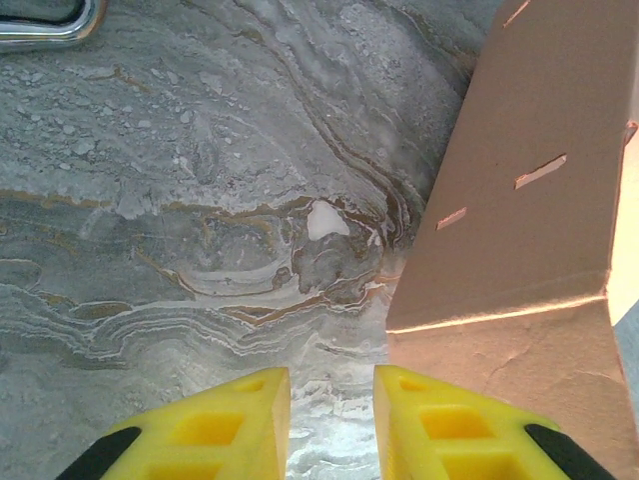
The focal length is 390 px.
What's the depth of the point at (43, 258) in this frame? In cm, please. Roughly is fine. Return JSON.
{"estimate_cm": 12}

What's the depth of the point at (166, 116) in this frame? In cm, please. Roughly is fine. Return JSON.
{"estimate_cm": 15}

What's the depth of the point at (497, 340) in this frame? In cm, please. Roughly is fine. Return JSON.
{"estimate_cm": 10}

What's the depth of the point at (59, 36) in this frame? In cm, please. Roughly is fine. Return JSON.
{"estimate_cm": 13}

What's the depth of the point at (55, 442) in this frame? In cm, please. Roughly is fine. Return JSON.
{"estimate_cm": 11}

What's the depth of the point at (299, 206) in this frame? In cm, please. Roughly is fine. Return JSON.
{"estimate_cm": 17}

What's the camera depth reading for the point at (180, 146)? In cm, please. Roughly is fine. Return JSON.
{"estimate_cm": 15}

